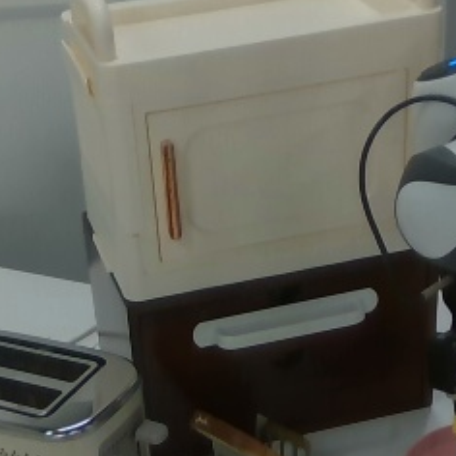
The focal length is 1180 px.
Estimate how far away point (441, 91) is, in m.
1.004
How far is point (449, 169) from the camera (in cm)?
91.3
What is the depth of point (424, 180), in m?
0.933
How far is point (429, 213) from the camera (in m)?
0.933
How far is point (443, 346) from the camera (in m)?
1.116
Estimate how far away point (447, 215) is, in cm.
92.2
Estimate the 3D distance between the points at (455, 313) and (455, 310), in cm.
0.4
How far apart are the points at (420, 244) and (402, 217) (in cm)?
2.6
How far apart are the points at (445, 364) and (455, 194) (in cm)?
25.2
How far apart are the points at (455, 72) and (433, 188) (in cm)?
13.7
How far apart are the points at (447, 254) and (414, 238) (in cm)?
3.1
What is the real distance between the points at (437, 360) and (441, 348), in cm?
1.5
